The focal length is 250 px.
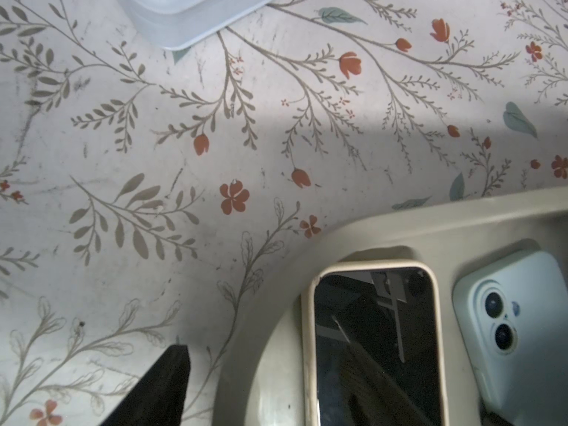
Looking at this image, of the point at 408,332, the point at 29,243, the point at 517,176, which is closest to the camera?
the point at 29,243

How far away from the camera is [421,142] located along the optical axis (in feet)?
0.550

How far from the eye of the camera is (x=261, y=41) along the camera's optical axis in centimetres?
14.3

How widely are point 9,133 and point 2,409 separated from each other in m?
0.115

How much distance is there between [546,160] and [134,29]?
0.911 feet

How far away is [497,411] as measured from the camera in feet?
0.498

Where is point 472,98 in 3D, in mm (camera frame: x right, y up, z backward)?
(126, 73, -182)

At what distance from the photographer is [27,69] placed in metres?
0.108

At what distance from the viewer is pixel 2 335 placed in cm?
9.7

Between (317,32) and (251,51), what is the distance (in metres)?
0.044

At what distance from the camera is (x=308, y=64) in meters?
0.150

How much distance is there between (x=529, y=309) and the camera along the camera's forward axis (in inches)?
6.34

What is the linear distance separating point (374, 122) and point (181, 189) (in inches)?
4.73

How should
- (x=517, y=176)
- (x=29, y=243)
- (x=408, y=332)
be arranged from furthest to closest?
(x=517, y=176) > (x=408, y=332) > (x=29, y=243)

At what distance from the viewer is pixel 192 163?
12.6 centimetres

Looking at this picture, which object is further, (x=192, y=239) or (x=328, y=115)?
(x=328, y=115)

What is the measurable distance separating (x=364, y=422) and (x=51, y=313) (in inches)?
5.26

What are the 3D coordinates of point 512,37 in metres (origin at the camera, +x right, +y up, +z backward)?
(0.162, 0.118, -0.197)

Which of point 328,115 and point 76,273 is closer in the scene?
point 76,273

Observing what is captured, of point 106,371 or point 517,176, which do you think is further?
point 517,176

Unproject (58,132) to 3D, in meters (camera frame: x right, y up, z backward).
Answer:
(-0.108, 0.036, -0.109)

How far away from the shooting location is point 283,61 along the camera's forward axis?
0.146 m

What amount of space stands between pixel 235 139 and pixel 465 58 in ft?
0.552
